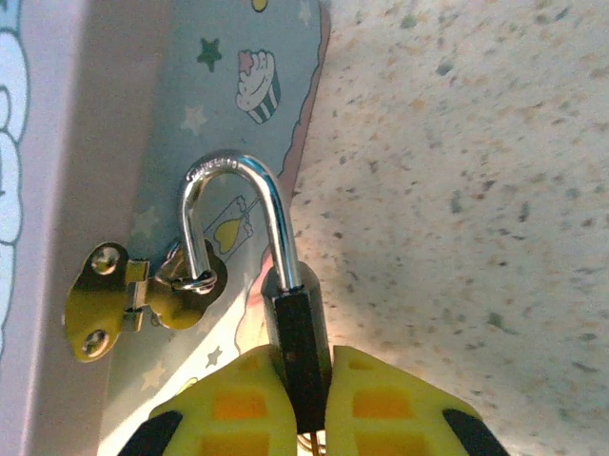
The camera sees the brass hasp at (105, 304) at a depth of 2.7 inches.
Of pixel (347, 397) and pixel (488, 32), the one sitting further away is pixel (488, 32).
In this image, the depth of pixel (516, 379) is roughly 3.7 inches.
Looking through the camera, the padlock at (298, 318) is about 3.1 inches away.
